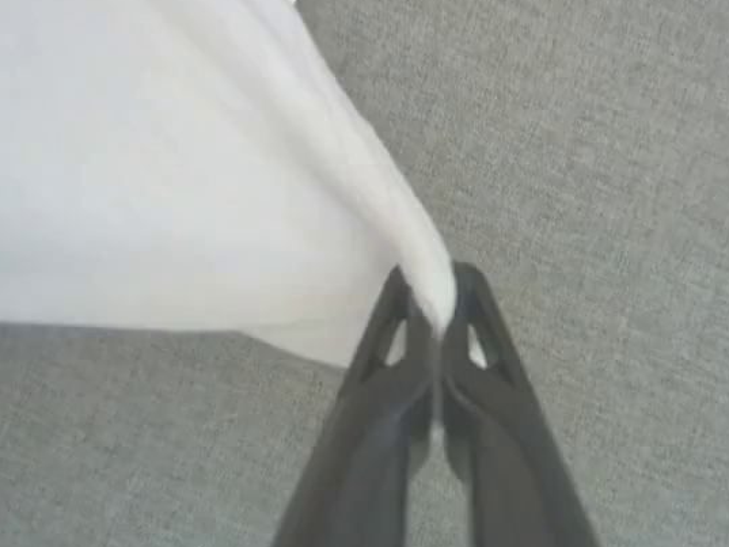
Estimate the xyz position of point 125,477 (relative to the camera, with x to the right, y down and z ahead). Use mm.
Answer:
(-60, 52, 179)

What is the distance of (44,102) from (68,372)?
0.068 meters

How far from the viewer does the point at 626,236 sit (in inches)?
6.81

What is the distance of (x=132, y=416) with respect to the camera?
0.178 metres

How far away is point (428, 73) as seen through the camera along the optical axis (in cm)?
17.4

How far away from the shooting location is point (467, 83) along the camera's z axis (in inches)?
6.84

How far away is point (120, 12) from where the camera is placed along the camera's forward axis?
15.8cm

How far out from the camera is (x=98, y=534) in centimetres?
18.0

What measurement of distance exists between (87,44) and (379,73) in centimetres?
7.2

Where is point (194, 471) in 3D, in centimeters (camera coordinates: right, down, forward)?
(-4.3, 5.0, 17.8)

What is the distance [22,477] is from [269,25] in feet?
0.429

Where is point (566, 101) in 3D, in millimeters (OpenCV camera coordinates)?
(55, -46, 173)

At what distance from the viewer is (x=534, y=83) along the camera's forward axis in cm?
17.3

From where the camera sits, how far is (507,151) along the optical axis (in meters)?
0.173

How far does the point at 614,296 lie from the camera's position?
173 mm

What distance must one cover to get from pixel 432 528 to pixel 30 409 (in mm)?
106
